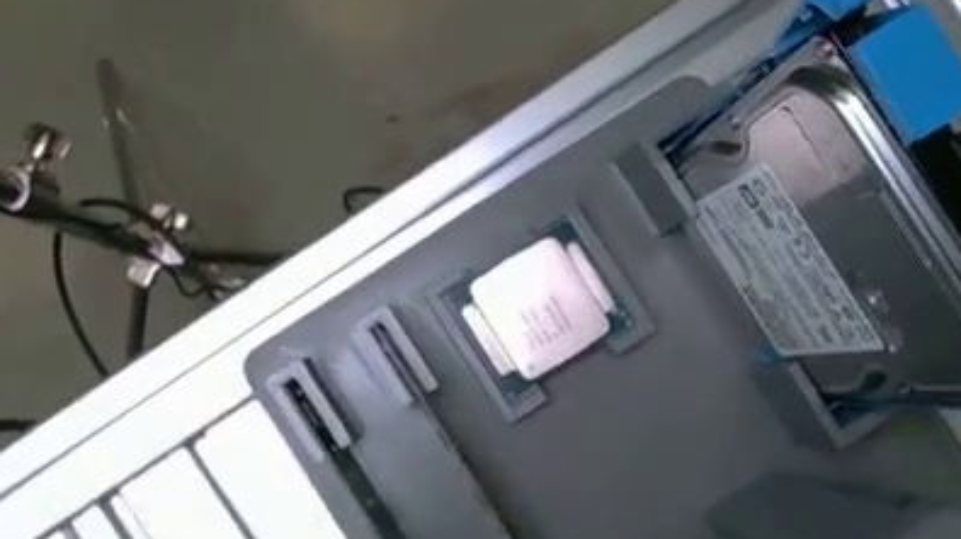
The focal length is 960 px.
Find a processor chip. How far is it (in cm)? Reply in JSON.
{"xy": [537, 309], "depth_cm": 34.7}
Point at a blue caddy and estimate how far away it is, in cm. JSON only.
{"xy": [862, 253], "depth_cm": 24.5}
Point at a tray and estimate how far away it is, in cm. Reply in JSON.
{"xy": [668, 479], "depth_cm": 35.8}
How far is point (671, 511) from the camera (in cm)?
35.7
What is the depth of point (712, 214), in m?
0.32
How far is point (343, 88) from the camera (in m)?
1.24
